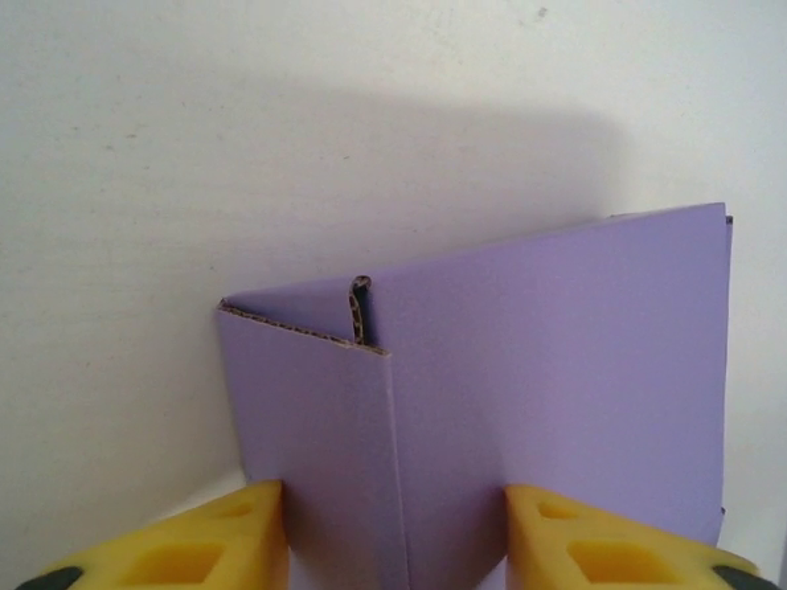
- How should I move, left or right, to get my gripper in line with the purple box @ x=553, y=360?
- Right.
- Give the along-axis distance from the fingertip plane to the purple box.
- 1.7 centimeters.
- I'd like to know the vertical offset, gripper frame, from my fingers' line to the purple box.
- 2.1 centimeters up.
